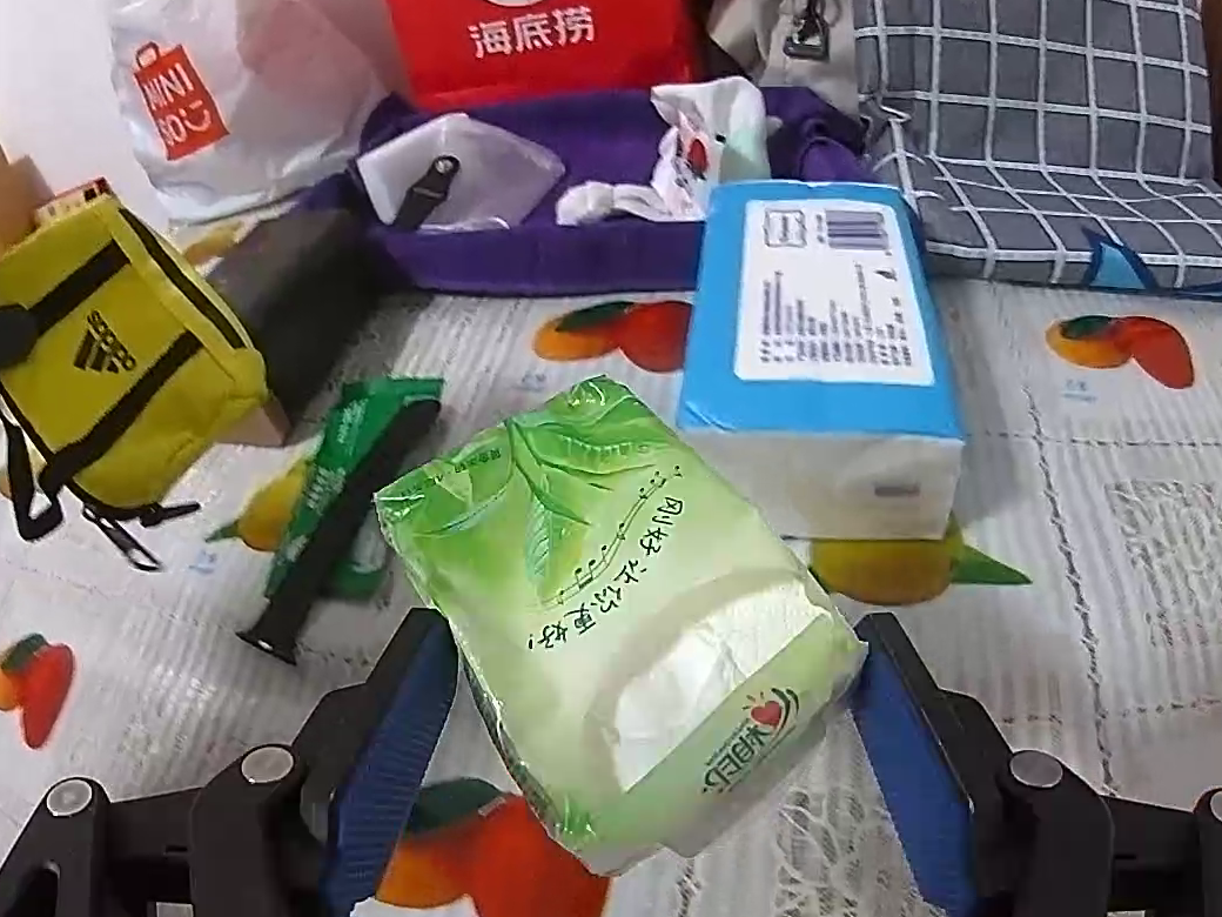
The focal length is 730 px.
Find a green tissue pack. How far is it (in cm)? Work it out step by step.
Position in the image: (628, 614)
Endpoints: (479, 710), (765, 521)
Span in the image = √((765 - 479)² + (710 - 521)²) = 343 px
Real span ≈ 5.3 cm
Depth = focal length · real span / span in the image = 730 · 5.3 / 343 = 11.3 cm
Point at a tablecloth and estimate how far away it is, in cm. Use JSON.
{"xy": [1168, 531], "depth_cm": 22.5}
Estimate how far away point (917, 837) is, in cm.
7.8
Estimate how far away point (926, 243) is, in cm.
32.9
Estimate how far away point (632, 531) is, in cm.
11.5
